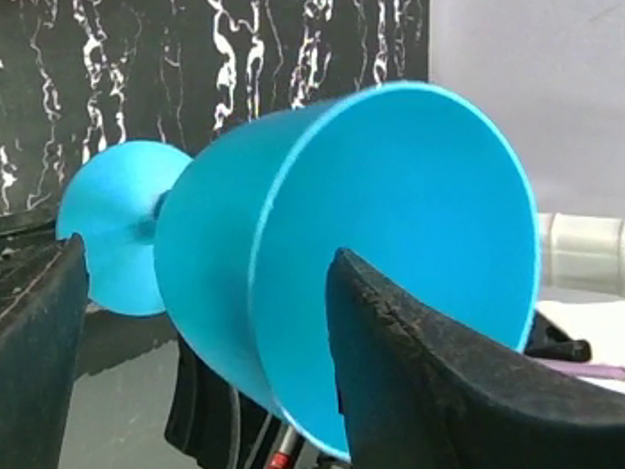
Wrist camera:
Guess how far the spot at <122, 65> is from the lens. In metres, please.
Around 0.490 m
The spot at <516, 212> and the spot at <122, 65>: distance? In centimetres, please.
Around 37.5 cm
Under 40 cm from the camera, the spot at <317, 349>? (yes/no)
Yes
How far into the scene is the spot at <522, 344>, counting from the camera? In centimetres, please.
Around 18.7 cm
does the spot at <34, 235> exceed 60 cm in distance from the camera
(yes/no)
No
